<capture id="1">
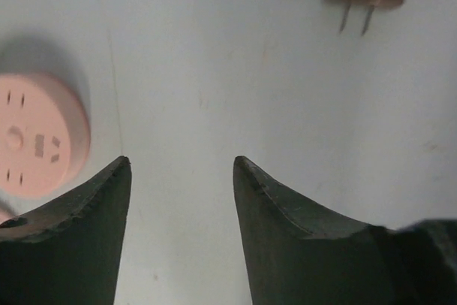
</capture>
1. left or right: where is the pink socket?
Left.
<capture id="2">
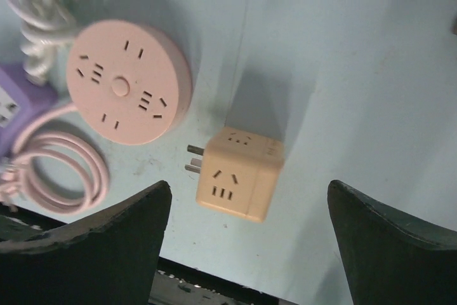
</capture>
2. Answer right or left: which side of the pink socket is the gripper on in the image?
Right.
